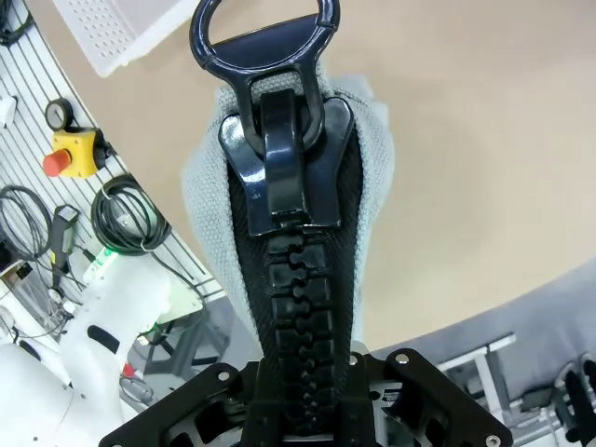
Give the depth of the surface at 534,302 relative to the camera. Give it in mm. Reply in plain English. The surface at 534,302 is at a depth of 1527 millimeters.
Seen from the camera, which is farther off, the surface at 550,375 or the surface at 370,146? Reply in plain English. Between the surface at 550,375 and the surface at 370,146, the more distant from the lens is the surface at 550,375.
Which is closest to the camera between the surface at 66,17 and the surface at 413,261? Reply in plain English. Between the surface at 66,17 and the surface at 413,261, the lens is nearest to the surface at 66,17.
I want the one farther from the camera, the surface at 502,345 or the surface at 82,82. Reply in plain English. Measured from the camera, the farther of the surface at 502,345 and the surface at 82,82 is the surface at 502,345.
